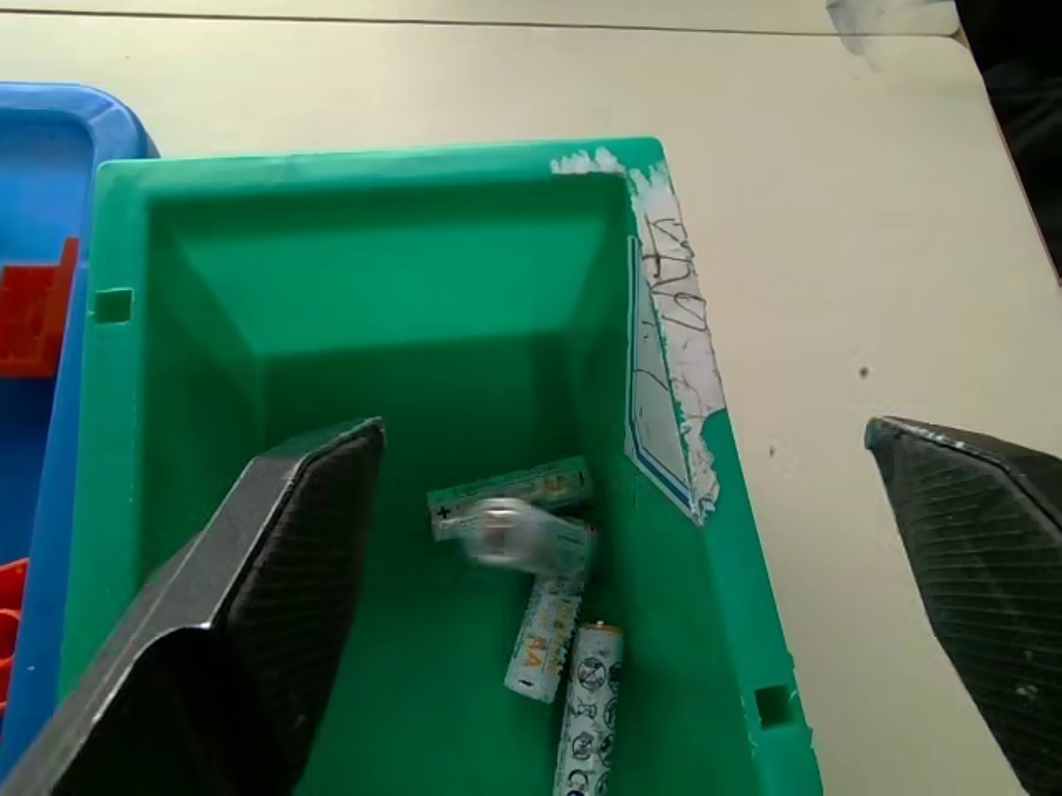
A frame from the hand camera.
Grasp planning: width of the silver-grey battery @ 515,534 (mm)?
=> 17
How long is the silver-grey battery @ 515,534 in reality (mm)?
=> 35
Tell me how far into the scene the silver-grey battery @ 515,534 sits, measured from the camera. In mm, please.
=> 180
What's the depth of the blue bin @ 72,120 in this frame (mm)?
=> 187
